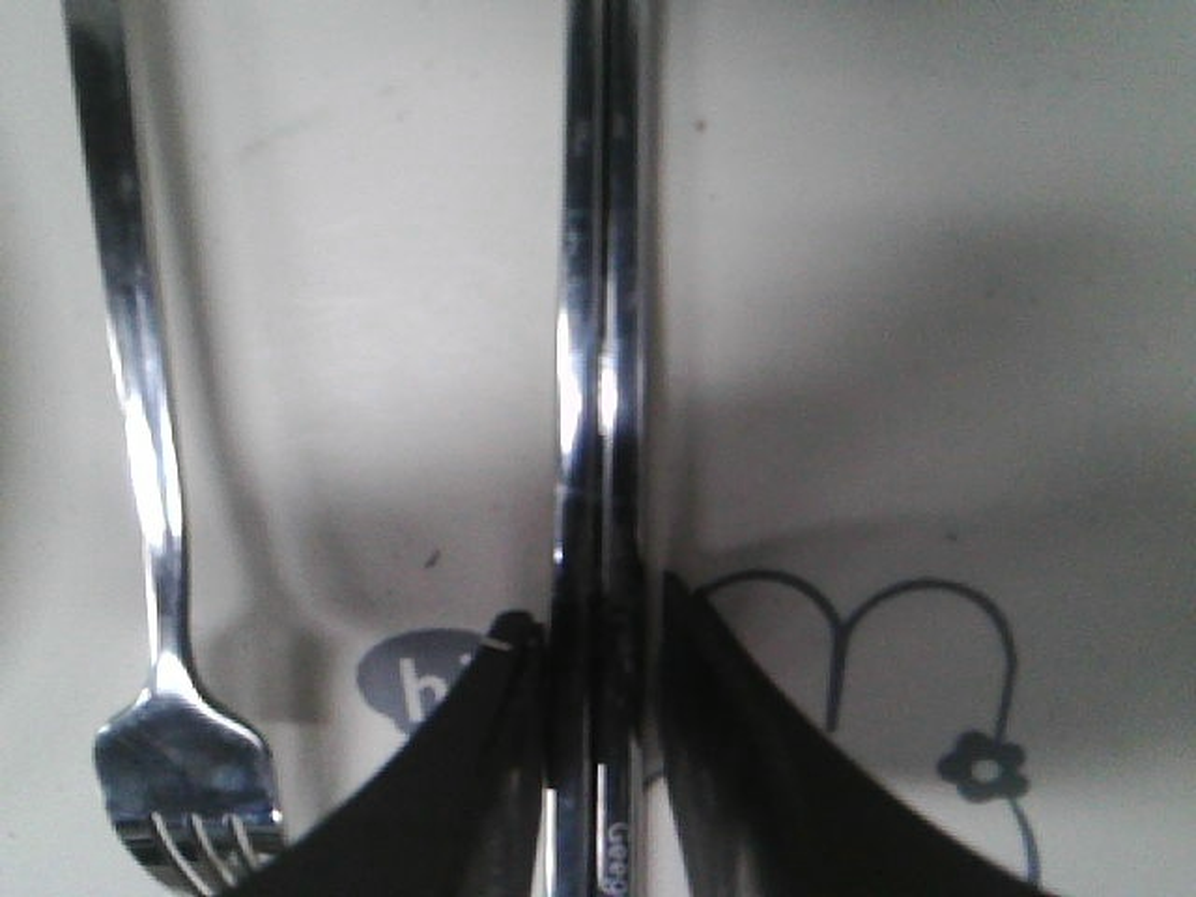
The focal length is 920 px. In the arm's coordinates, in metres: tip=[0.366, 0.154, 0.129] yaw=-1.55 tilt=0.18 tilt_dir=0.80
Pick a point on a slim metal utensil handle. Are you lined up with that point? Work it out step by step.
Slim metal utensil handle: at (98, 122)
Spot straight below the gripper: (621, 656)
Gap right in the picture ≈ -0.061 m
Gap up in the picture ≈ 0.070 m
Picture right, in the arm's axes = (cos(yaw), sin(yaw)) = (cos(-1.55), sin(-1.55)) = (0.021, -1.000)
Picture up, in the arm's axes = (-sin(yaw), cos(yaw)) = (1.000, 0.021)
Move = gap right × picture right + gap up × picture up = -0.061 × (0.021, -1.000) + 0.070 × (1.000, 0.021) = (0.069, 0.062) m
Goal = tip + move = (0.366, 0.154) + (0.069, 0.062) = (0.435, 0.216) m
Length of the move = √(0.069² + 0.062²) = 0.093 m
Lined up (within 0.02 m)? 0.093 ≥ 0.02, so no
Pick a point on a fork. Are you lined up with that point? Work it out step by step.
Fork: at (184, 770)
Spot straight below the gripper: (621, 656)
Gap right in the picture ≈ -0.055 m
Gap up in the picture ≈ -0.010 m
Picture right, in the arm's axes = (cos(yaw), sin(yaw)) = (cos(-1.55), sin(-1.55)) = (0.021, -1.000)
Picture up, in the arm's axes = (-sin(yaw), cos(yaw)) = (1.000, 0.021)
Move = gap right × picture right + gap up × picture up = -0.055 × (0.021, -1.000) + (-0.010) × (1.000, 0.021) = (-0.011, 0.055) m
Goal = tip + move = (0.366, 0.154) + (-0.011, 0.055) = (0.355, 0.209) m
Length of the move = √((-0.011)² + 0.055²) = 0.056 m
Lined up (within 0.02 m)? 0.056 ≥ 0.02, so no
